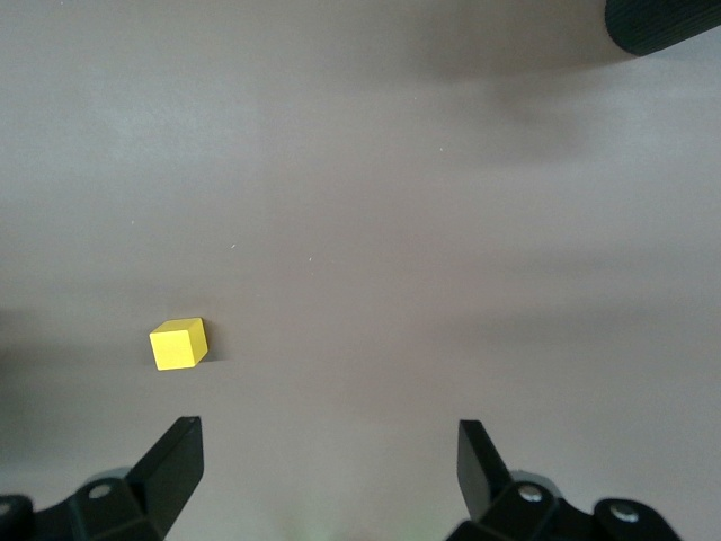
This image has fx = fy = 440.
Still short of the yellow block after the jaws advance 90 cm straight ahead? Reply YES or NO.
NO
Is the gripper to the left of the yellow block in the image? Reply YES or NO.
NO
